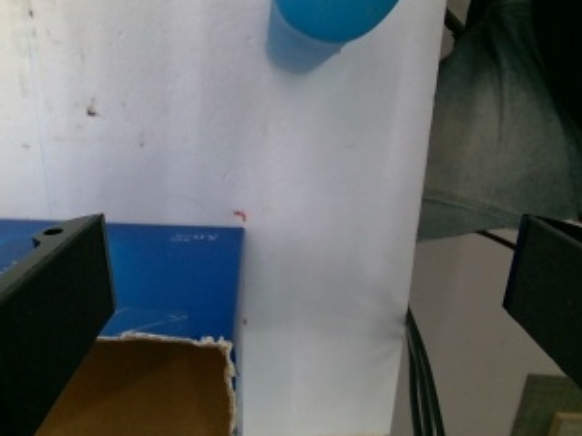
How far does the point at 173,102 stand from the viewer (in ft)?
1.000

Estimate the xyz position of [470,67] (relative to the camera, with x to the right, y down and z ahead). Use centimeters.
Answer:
(18.5, -15.6, 43.8)

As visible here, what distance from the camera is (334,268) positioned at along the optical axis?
35.1 cm

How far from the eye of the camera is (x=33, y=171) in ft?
1.020

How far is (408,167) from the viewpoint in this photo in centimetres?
33.2

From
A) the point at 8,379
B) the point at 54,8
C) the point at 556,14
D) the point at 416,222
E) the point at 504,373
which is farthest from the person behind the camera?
the point at 504,373

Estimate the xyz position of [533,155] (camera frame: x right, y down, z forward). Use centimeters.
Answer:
(23.1, -5.9, 40.6)

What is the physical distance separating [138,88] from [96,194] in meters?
0.088

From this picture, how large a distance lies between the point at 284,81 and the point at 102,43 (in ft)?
0.436

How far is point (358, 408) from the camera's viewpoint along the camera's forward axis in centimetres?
39.1

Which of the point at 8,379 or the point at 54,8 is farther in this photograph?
the point at 54,8

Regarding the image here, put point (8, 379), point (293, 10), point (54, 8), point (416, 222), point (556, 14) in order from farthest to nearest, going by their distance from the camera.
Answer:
point (556, 14) > point (416, 222) > point (54, 8) > point (293, 10) > point (8, 379)

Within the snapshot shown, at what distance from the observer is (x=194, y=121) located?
1.016 ft

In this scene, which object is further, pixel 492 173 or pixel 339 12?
pixel 492 173

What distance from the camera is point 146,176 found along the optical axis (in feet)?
1.044

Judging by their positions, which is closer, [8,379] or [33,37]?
[8,379]

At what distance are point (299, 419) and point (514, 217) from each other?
295 mm

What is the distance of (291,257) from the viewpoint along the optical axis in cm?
34.5

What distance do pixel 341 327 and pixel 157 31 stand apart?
0.914 feet

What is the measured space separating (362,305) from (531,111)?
24.8cm

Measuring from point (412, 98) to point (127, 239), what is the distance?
23.5 centimetres

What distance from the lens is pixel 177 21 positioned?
29.0cm

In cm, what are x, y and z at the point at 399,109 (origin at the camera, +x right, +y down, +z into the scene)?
(8.2, -8.2, 31.9)
